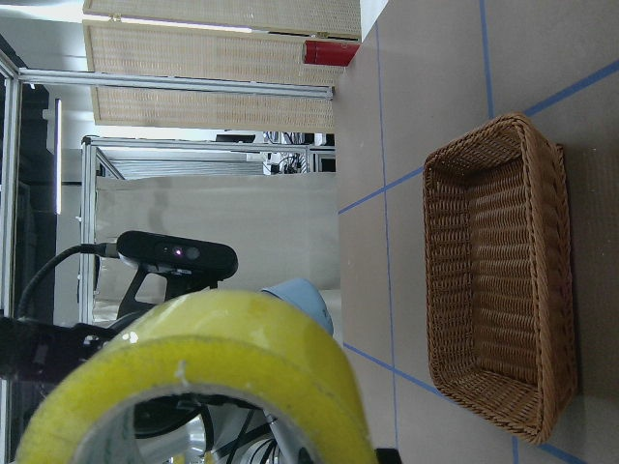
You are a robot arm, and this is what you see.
> Going by depth from the camera, is the spot at (411, 259) the nearer one relative to the spot at (577, 314)? Reply YES or NO.
NO
> Estimate how far from the lens the spot at (409, 144) is. Answer in centimeters. Number only.
87.8
> How far is the spot at (432, 131) from me, looking through this camera, in centimeters? Number only.
78.6
> Is the camera closer to the spot at (538, 43) than to the spot at (443, 350)? Reply YES or NO.
YES
> So how far away from us is the spot at (256, 76) in this picture, in centimeters? Number only.
177.8
> Length of the straight line joining the spot at (538, 43) and the spot at (411, 259), in centimeters? Number only.
44.2
